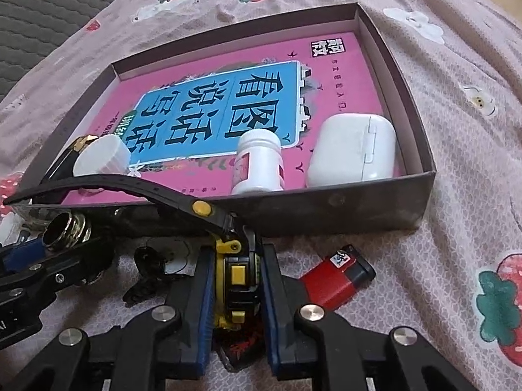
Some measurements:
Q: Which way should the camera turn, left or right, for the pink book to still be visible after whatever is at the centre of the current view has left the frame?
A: right
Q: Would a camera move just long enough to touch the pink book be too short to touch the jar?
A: no
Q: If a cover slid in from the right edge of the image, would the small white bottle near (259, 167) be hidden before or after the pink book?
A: after
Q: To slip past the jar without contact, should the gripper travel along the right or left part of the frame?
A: right
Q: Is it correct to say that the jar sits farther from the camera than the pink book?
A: no
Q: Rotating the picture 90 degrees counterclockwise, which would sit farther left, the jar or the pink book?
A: the pink book
